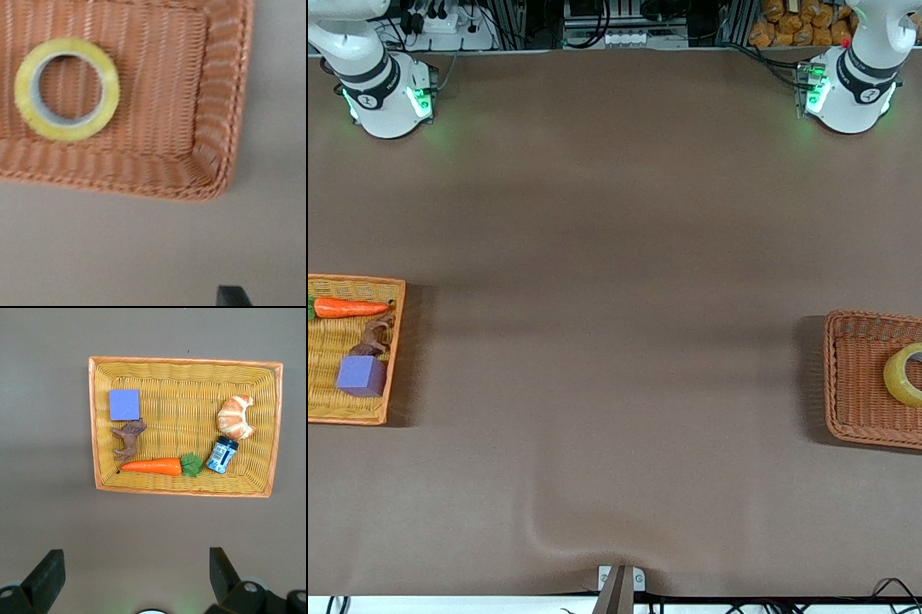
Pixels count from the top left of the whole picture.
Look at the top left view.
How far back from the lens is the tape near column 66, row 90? approx. 599 millimeters
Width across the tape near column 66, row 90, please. approx. 113 millimeters
